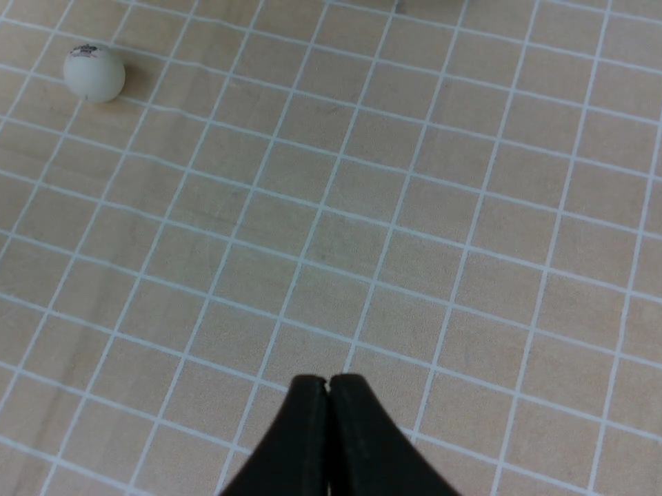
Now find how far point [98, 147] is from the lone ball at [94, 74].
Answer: Roughly 49 millimeters.
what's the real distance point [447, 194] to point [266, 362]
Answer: Roughly 157 millimeters.
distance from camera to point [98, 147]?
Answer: Roughly 432 millimeters.
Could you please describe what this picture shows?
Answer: A white ball with a dark printed mark rests on a beige surface with a grid of pale lines, with the dark fingers of a gripper at the bottom edge.
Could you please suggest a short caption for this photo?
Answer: White ball on a beige gridded surface
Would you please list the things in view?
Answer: A white ball, a beige surface with a pale grid, dark gripper fingers and a small, partly cut-off dark item at the top edge.
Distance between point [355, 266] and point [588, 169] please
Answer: Roughly 161 millimeters.
